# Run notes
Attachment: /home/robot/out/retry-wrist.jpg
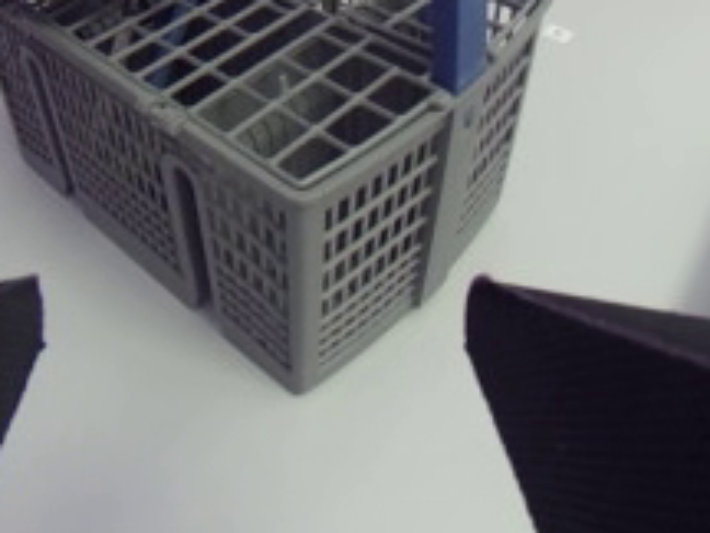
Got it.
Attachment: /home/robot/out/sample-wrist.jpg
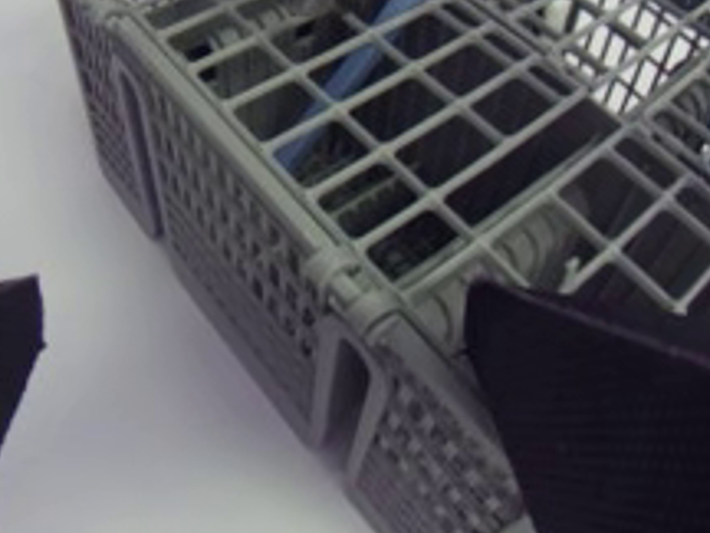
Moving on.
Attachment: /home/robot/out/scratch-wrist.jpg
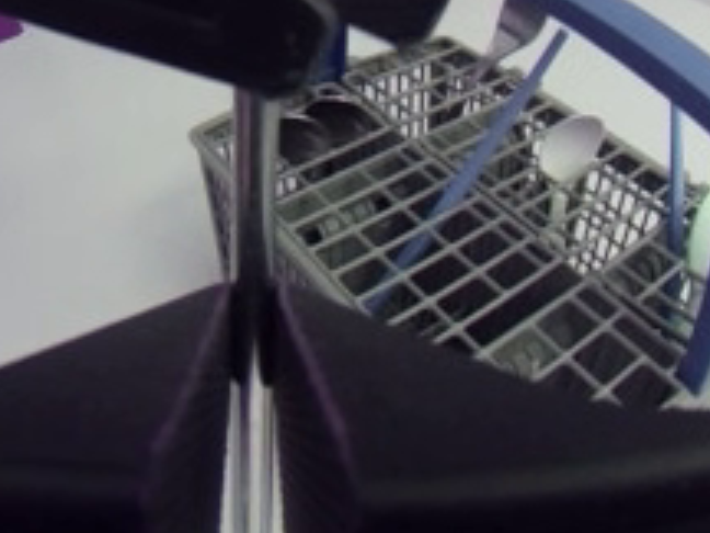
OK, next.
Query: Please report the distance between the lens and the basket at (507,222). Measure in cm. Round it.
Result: 27 cm
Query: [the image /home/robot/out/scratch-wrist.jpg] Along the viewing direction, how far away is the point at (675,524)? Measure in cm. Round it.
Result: 4 cm
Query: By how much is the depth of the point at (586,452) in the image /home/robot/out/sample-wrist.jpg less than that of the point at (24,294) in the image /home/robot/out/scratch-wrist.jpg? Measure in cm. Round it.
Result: 33 cm
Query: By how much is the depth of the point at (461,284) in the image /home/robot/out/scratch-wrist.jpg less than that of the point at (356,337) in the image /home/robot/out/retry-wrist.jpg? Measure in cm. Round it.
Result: 4 cm
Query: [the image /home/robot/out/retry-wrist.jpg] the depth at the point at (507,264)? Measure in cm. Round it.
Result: 34 cm
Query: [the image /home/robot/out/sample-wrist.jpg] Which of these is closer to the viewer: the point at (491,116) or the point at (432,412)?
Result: the point at (432,412)
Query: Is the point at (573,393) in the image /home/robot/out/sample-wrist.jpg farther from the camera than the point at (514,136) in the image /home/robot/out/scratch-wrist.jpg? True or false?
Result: false
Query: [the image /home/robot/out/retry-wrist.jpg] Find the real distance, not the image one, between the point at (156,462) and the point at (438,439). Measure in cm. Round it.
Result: 11 cm
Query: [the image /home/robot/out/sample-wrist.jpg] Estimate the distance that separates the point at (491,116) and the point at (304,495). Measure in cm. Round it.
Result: 13 cm
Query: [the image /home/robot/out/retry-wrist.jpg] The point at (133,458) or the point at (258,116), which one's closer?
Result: the point at (258,116)
